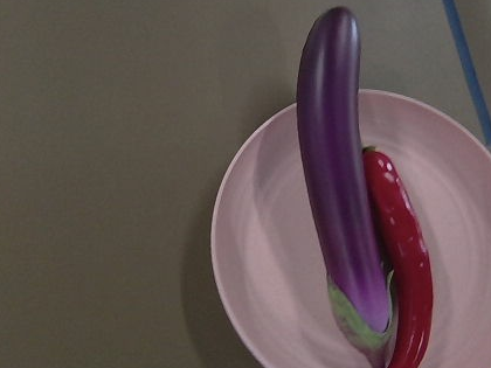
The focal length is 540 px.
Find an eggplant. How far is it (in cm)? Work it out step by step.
Pixel: (331, 146)
Edge pixels: (320, 15), (360, 350)
Apparent span = √((360 - 320)² + (350 - 15)²) = 337 px
Real span ≈ 22.4 cm
Distance = focal length · real span / apparent span = 540 · 22.4 / 337 = 35.9 cm
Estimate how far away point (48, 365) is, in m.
0.339
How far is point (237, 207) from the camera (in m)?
0.371
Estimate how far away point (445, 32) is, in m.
0.452
